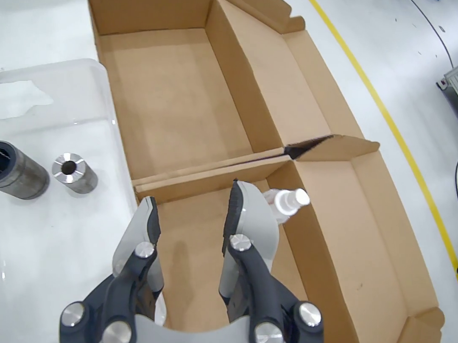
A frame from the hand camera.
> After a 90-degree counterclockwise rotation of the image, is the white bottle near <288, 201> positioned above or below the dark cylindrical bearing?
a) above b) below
a
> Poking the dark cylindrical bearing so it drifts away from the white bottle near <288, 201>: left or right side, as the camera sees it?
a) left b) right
b
